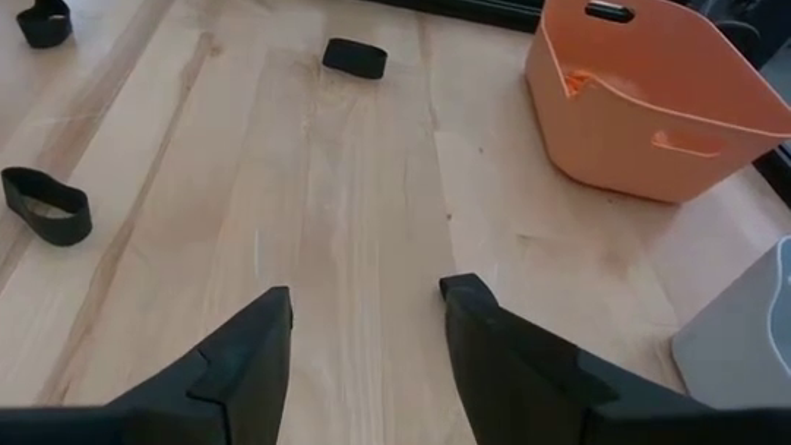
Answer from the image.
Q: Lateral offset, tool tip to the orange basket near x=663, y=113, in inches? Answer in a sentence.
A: Measured left/right from the fingertips, the orange basket sits 7.7 in to the right.
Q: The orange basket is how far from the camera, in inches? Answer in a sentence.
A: From the viewpoint of this photo, the orange basket is 11.4 in away.
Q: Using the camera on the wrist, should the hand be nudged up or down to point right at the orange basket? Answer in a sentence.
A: In the camera picture, the vertical way to aim at the orange basket is up.
